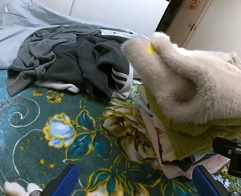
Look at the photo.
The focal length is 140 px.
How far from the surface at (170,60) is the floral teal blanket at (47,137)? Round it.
Straight line: 24 cm.
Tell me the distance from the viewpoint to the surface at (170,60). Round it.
Approximately 15 cm.
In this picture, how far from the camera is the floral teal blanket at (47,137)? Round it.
I'd estimate 23 cm.
